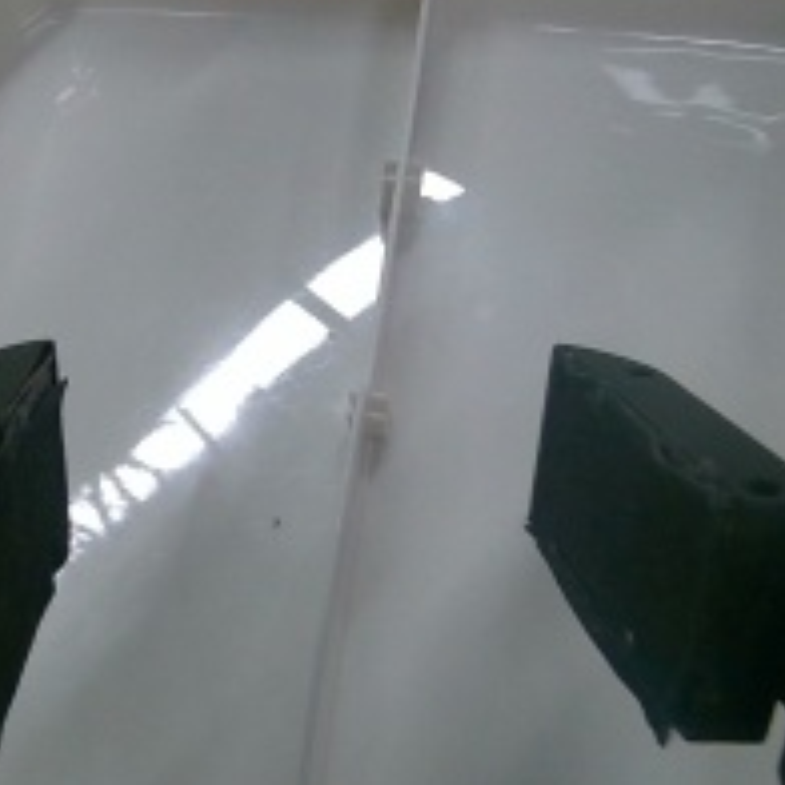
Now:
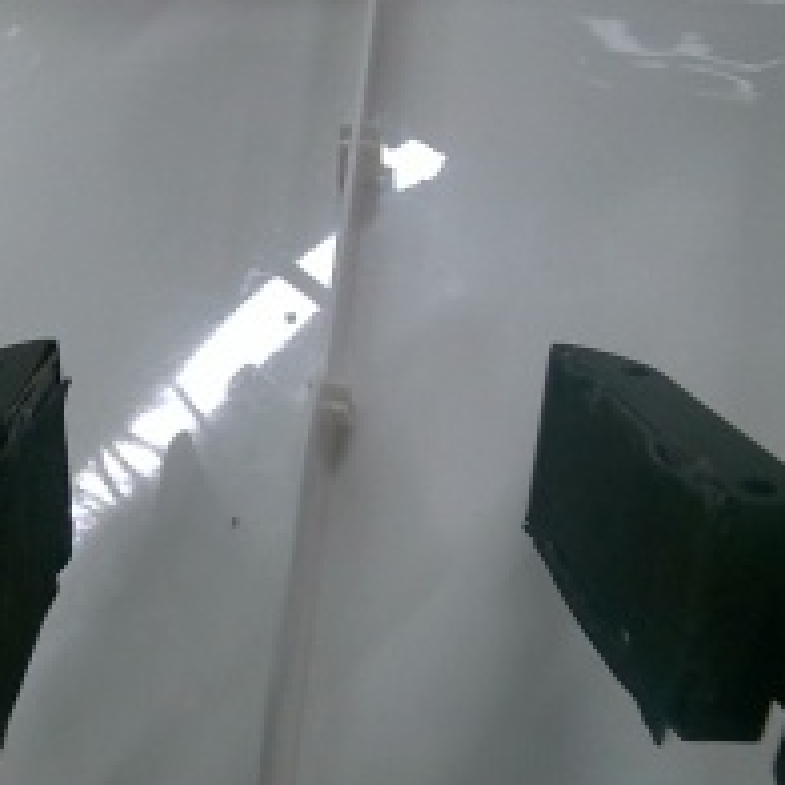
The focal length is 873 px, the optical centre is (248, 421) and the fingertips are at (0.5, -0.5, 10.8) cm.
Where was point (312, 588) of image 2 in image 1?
[345, 587]
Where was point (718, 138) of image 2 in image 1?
[733, 182]
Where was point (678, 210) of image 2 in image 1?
[694, 246]
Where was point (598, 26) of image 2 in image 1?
[624, 77]
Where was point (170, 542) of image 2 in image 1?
[207, 543]
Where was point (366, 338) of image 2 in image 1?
[403, 354]
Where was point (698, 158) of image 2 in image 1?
[714, 200]
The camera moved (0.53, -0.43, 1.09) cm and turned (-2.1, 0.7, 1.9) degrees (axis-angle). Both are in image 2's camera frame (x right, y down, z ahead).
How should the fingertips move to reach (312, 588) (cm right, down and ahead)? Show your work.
Same point in image 1: (345, 587)
Lens distortion: small
With the camera's turn undone = (345, 587) rotated by (2.1, -0.7, -1.9) degrees = (339, 551)
Shift in y = 551 - 588 = -37 px
Pixels from centre = 551 - 421 = 130 px
Depth = (focal length * move down - pixels from centre * move ahead) / shift = (873 * (-0.43) - 130 * 1.09) / (-37) = (-375.39 - 141.7) / (-37) = -517.09 / (-37) = 14.0 cm
Right of the camera = (x - centre x) * depth / focal length = (312 - 248) * 14.0 / 873 = 1.0 cm
Down from the camera = (y - centre y) * depth / focal length = (588 - 421) * 14.0 / 873 = 2.7 cm
From the fingertips = (right, down, depth) - fingertips = (1.0, 2.7, 14.0) - (0.5, -0.5, 10.8) = (0.5, 3.2, 3.2) cm
Between the fingers? no
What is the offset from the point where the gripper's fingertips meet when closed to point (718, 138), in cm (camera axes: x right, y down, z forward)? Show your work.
Same point in image 1: (733, 182)
Lens distortion: small
With the camera's turn undone = (733, 182) rotated by (2.1, -0.7, -1.9) degrees = (716, 133)
Shift in y = 133 - 138 = -5 px, too small to triangulate
Depth by eye ~ 13.5 cm
Right of the camera = (x - centre x) * depth / focal length = (718 - 248) * 13.5 / 873 = 7.3 cm
Down from the camera = (y - centre y) * depth / focal length = (138 - 421) * 13.5 / 873 = -4.4 cm
From the fingertips = (right, down, depth) - fingertips = (7.3, -4.4, 13.5) - (0.5, -0.5, 10.8) = (6.8, -3.9, 2.7) cm
Between the fingers? no
